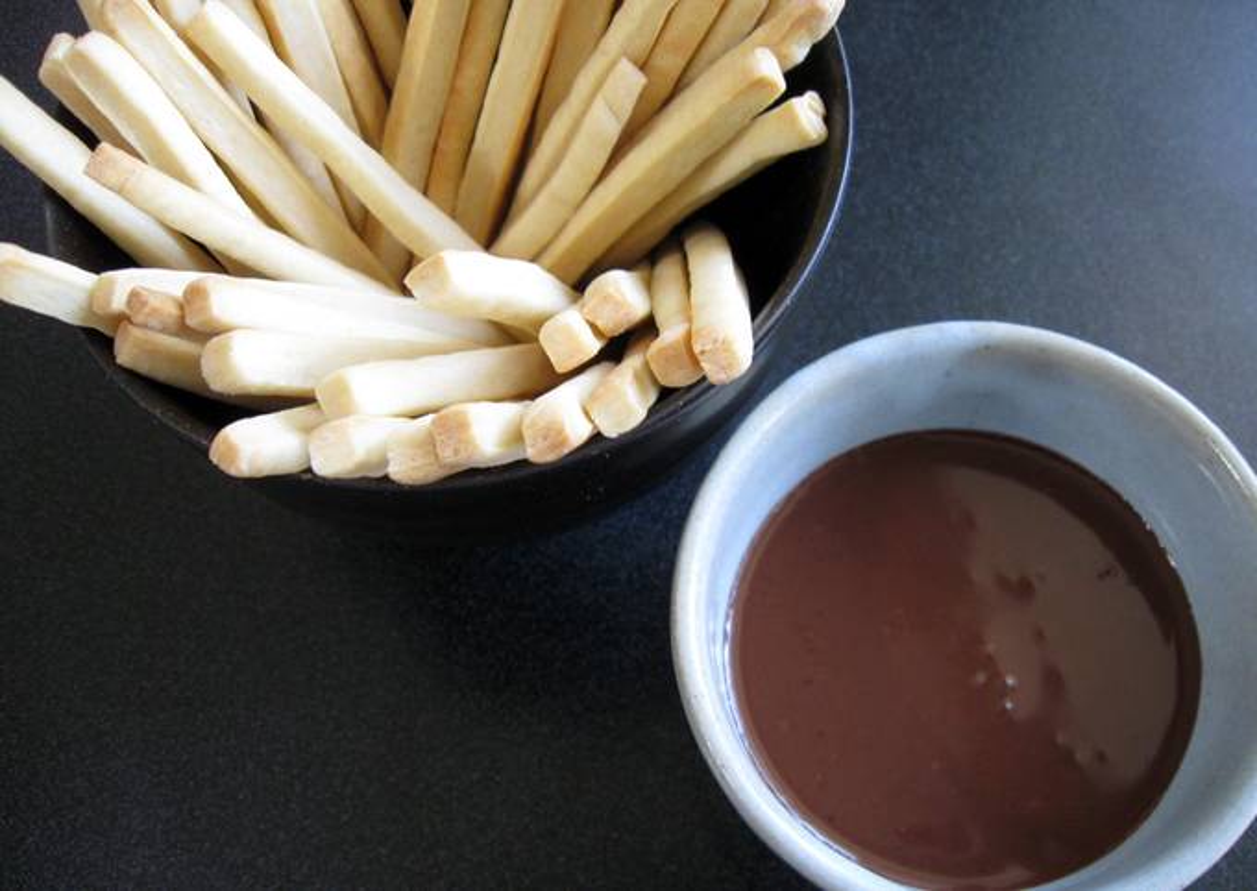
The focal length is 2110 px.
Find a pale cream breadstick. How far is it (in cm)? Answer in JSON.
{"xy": [339, 305], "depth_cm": 33.9}
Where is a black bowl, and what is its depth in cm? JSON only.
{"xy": [597, 470], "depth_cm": 34.6}
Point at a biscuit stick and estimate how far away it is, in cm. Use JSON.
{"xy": [220, 222], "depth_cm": 33.8}
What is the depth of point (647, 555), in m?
0.408
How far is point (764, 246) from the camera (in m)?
0.379
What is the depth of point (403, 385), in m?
0.327
